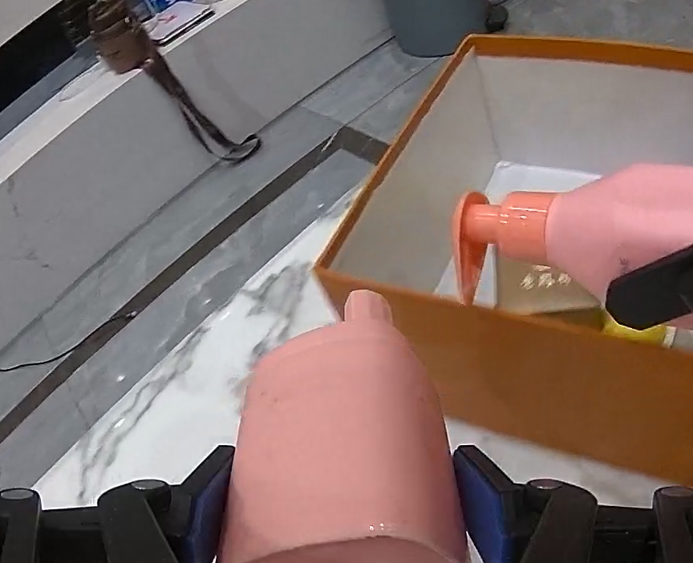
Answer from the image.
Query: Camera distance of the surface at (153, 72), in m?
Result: 1.159 m
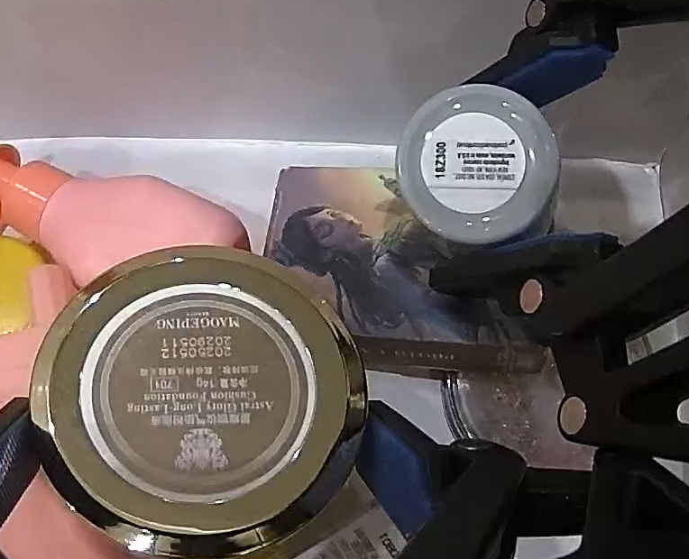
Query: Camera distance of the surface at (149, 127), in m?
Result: 0.234 m
